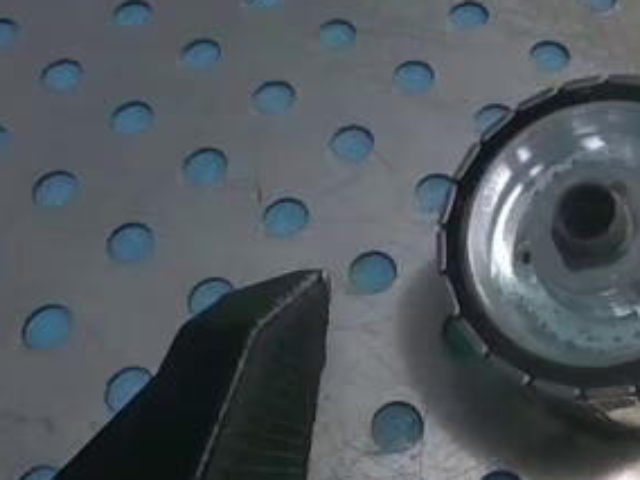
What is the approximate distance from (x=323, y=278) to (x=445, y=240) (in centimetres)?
1.8

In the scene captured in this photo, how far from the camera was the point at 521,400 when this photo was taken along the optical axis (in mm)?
108

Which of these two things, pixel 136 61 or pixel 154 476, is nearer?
pixel 154 476

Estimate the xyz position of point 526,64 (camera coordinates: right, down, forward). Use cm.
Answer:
(3.2, -2.8, 13.4)

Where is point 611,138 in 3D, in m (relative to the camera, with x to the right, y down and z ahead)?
(0.034, -0.012, 0.100)

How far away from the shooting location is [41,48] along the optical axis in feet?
0.489

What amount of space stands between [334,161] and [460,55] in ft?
0.091

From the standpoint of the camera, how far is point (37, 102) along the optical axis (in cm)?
14.3

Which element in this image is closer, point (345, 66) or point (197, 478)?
point (197, 478)

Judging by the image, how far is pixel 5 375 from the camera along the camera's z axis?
12.0cm

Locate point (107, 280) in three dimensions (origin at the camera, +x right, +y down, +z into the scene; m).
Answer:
(-0.029, 0.005, 0.125)

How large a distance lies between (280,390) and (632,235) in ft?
0.140

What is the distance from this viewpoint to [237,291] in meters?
0.107

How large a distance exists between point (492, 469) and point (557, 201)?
3.4 cm

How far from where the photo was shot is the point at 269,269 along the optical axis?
0.122 m

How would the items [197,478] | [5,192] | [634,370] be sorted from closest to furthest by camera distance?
[197,478] < [634,370] < [5,192]

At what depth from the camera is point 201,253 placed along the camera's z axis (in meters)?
0.125

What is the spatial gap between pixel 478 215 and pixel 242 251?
0.036m

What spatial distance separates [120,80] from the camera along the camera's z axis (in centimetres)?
14.3

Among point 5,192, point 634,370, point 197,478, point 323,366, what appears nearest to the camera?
point 197,478

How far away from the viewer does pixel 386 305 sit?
0.117 metres

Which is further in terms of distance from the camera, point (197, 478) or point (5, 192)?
point (5, 192)
